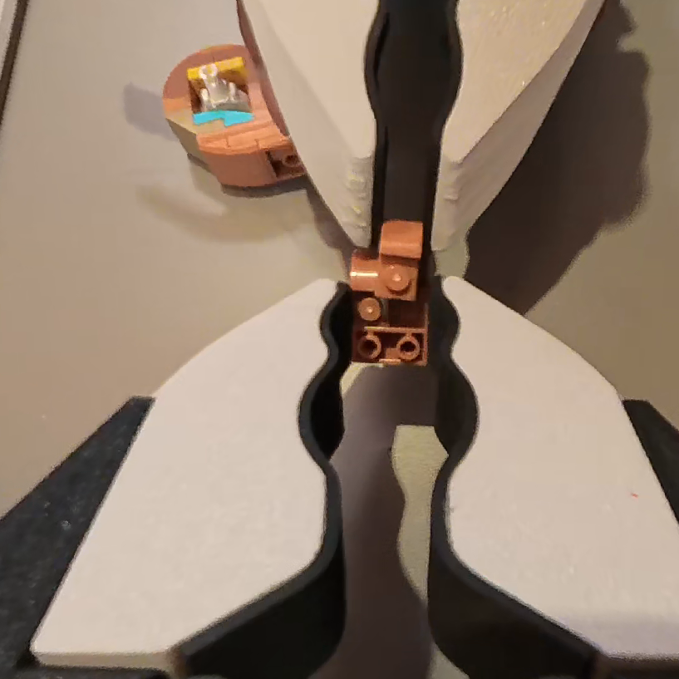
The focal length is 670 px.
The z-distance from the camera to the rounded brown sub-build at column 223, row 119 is 0.19 meters.
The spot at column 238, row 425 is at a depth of 0.09 meters.
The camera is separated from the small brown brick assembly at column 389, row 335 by 0.14 meters.
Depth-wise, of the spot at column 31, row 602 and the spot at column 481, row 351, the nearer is the spot at column 31, row 602.
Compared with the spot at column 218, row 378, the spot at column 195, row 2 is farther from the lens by 0.12 meters.
